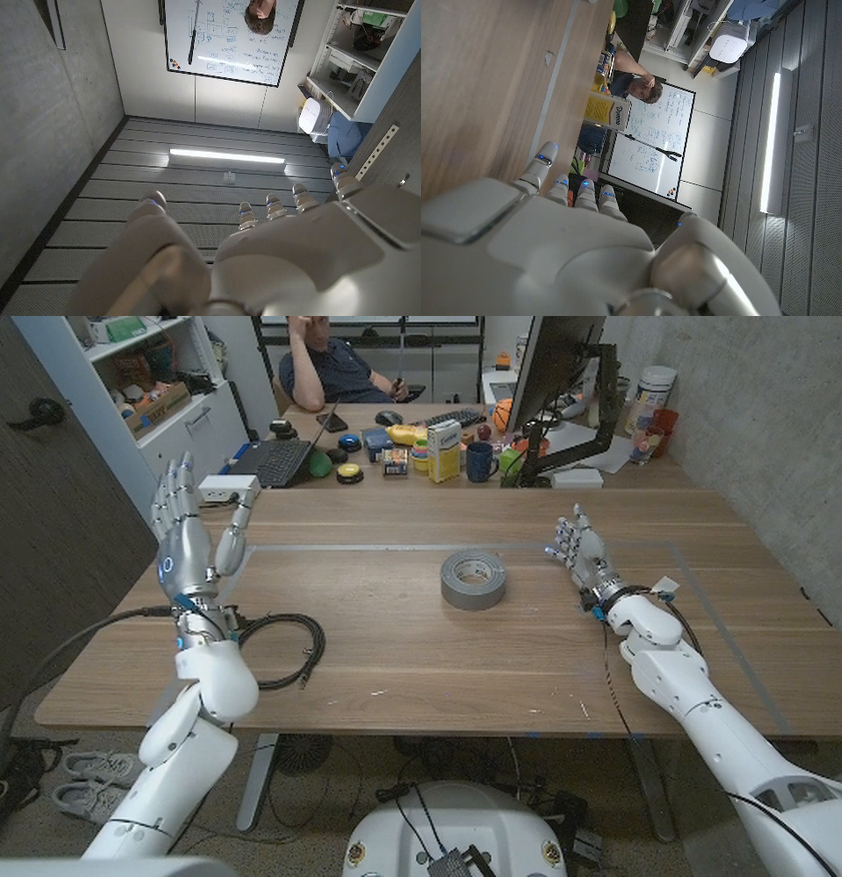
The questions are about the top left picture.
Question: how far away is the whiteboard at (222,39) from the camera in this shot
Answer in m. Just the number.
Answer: 1.933

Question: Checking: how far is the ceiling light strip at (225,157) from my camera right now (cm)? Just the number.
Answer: 205.9

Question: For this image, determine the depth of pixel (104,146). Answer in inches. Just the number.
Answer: 87.5

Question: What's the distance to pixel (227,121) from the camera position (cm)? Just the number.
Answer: 271.4

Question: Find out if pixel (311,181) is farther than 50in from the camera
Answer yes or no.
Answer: Yes

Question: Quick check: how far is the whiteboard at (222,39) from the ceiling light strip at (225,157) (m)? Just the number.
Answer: 1.052

